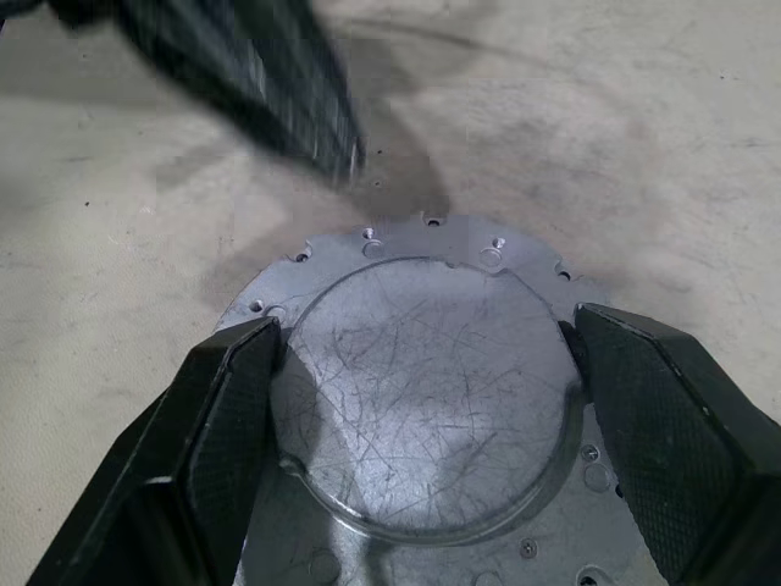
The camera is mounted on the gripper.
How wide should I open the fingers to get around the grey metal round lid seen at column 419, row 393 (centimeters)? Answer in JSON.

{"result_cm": 5.5}

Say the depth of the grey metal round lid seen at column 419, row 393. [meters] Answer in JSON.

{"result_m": 0.095}

